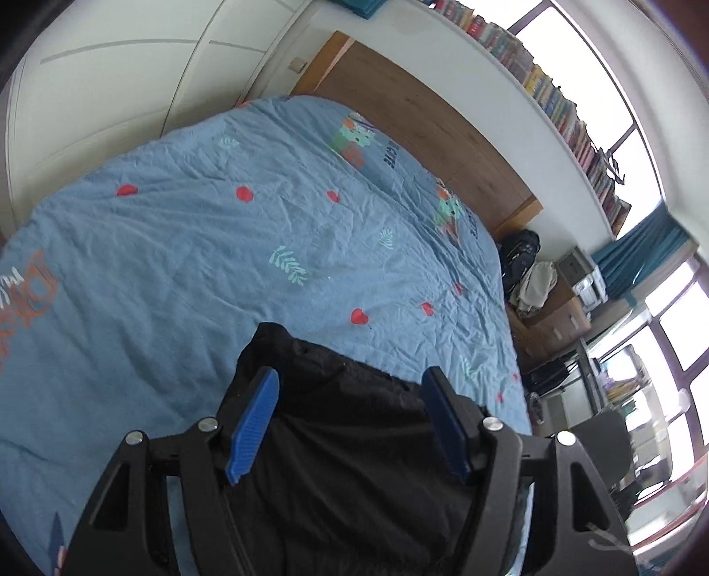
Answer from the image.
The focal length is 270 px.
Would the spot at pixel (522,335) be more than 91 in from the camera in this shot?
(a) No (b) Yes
a
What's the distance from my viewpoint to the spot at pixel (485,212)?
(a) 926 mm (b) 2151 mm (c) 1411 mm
c
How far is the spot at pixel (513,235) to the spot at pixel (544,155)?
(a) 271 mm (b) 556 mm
b
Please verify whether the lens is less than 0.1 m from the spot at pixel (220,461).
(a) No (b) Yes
b
